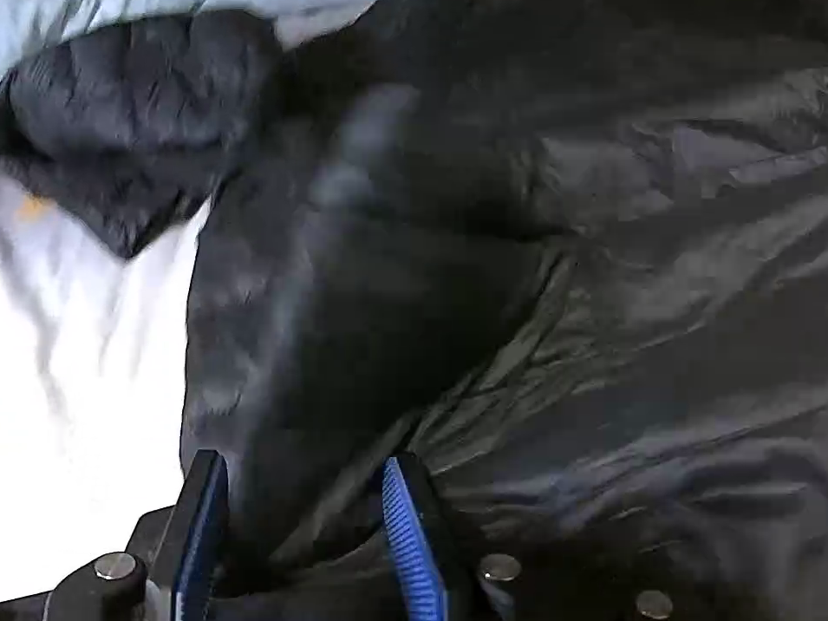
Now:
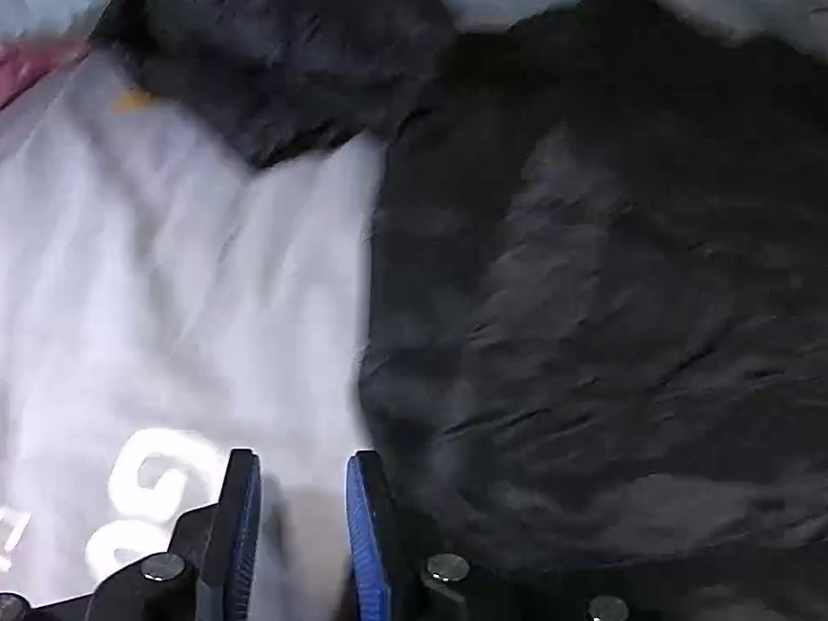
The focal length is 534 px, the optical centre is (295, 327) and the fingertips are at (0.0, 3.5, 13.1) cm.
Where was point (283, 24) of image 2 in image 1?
[127, 104]
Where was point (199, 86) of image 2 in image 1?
[72, 184]
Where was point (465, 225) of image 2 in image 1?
[264, 285]
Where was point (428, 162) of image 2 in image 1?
[236, 226]
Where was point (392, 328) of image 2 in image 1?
[201, 404]
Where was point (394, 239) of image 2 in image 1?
[204, 318]
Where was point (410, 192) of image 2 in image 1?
[218, 265]
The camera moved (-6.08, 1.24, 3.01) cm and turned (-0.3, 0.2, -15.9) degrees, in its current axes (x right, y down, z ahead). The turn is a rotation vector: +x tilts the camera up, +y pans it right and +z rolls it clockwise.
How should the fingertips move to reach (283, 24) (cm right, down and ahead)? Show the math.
Same point in image 1: (127, 104)
Lens distortion: too large to triangulate
Depth: about 28.2 cm
Right of the camera: about -0.7 cm
Down from the camera: about -18.1 cm
From the fingertips = (right, down, depth) - fingertips = (-0.7, -18.1, 28.2) - (0.0, 3.5, 13.1) = (-0.7, -21.6, 15.1) cm
Would the fingertips close on that exact spot? no
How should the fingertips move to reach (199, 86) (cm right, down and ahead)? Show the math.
Same point in image 1: (72, 184)
Lens distortion: too large to triangulate
Depth: about 29.0 cm
Right of the camera: about -5.7 cm
Down from the camera: about -14.3 cm
From the fingertips = (right, down, depth) - fingertips = (-5.7, -14.3, 29.0) - (0.0, 3.5, 13.1) = (-5.7, -17.8, 15.9) cm
Would the fingertips close on that exact spot? no
